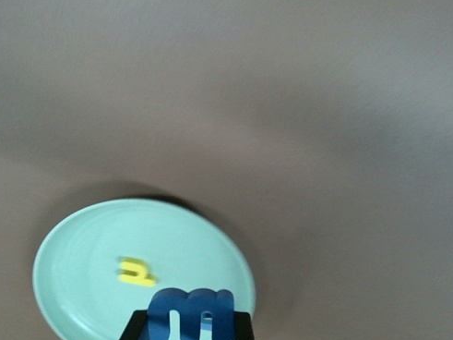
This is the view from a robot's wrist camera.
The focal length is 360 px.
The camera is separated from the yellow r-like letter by 335 millimetres.
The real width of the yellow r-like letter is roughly 30 millimetres.
